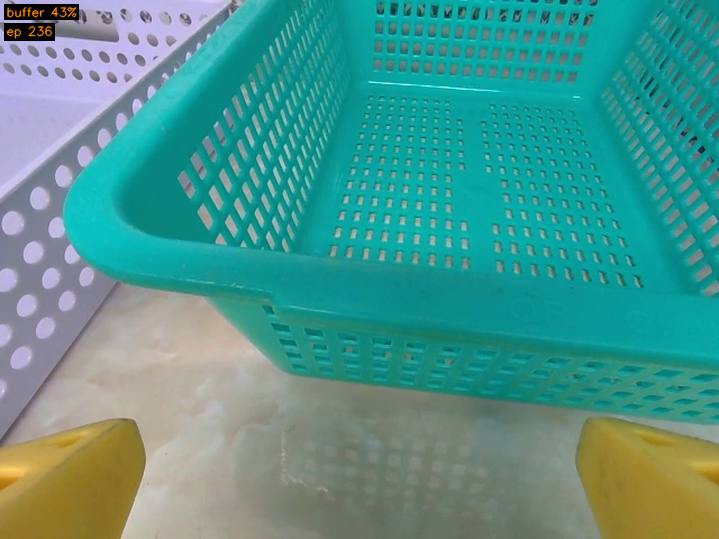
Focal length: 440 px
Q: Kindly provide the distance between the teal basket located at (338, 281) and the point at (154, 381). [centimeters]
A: It's about 13.9 centimetres.
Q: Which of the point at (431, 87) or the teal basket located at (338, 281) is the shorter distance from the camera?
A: That would be the teal basket located at (338, 281).
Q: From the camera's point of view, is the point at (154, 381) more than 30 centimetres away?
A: No.
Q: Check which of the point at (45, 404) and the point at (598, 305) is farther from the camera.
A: The point at (45, 404) is deeper.
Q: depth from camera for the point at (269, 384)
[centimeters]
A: It's 19.1 centimetres away.
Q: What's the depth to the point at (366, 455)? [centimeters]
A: The depth is 17.1 centimetres.
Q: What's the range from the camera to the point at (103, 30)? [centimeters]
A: The depth is 31.8 centimetres.
